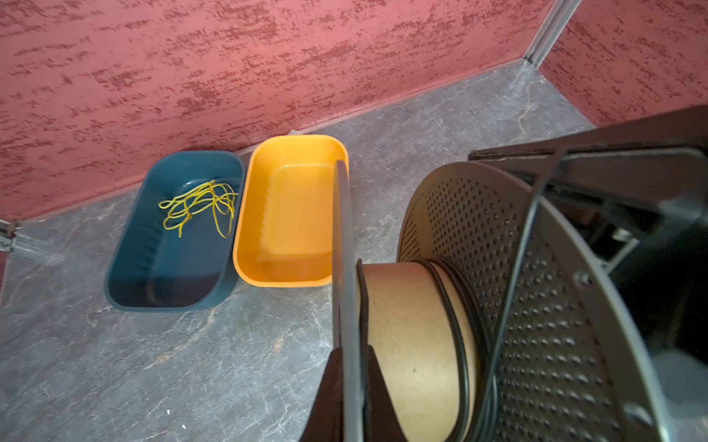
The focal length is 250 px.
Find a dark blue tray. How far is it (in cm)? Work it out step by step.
Location: (168, 273)
Edge pixels: (170, 310), (180, 152)
Apparent size = sqrt((180 - 170)^2 + (310 - 152)^2) = 158 px
True size: about 24.3 cm
Depth = focal length * true size / apparent size = 250 * 24.3 / 158 = 38.4 cm
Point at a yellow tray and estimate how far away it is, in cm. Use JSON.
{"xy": [284, 231], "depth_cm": 43.2}
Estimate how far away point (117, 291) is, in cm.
34.3
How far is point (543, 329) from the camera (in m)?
0.085
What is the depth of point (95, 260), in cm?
41.9
